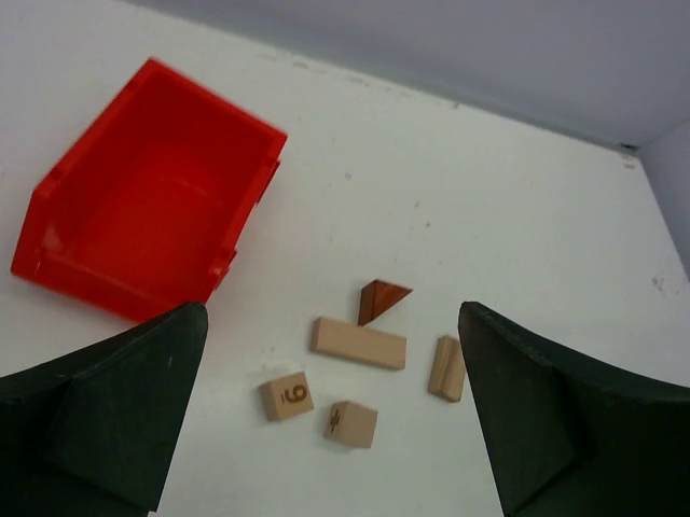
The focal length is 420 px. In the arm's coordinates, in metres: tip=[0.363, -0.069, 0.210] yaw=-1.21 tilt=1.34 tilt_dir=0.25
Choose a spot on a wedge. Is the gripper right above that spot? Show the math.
Wedge: at (382, 298)
Going straight down, the gripper lands at: (224, 411)
Gap right in the picture ≈ 0.125 m
Gap up in the picture ≈ 0.101 m
Picture right, in the arm's axes = (cos(yaw), sin(yaw)) = (cos(-1.21), sin(-1.21)) = (0.353, -0.936)
Picture up, in the arm's axes = (-sin(yaw), cos(yaw)) = (0.936, 0.353)
Move = gap right × picture right + gap up × picture up = 0.125 × (0.353, -0.936) + 0.101 × (0.936, 0.353) = (0.139, -0.081) m
Goal = tip + move = (0.363, -0.069) + (0.139, -0.081) = (0.502, -0.150) m
Length of the move = √(0.139² + (-0.081)²) = 0.161 m
Lined up (within 0.02 m)? 0.161 ≥ 0.02, so no
